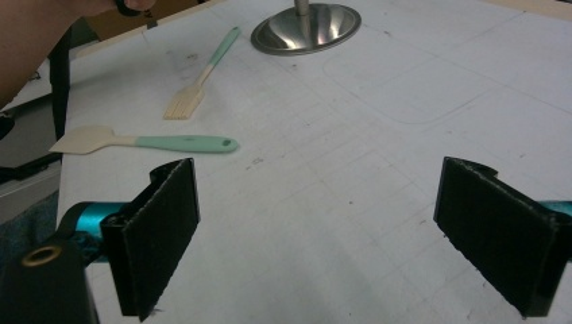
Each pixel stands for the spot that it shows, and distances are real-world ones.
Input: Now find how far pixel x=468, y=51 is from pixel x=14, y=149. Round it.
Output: 198 cm
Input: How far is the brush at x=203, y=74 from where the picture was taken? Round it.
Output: 35 cm
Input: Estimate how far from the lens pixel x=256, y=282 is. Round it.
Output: 17 cm
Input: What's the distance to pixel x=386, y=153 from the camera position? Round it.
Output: 22 cm
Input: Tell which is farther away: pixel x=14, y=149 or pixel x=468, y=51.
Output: Pixel x=14, y=149
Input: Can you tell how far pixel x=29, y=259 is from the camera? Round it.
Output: 5 cm
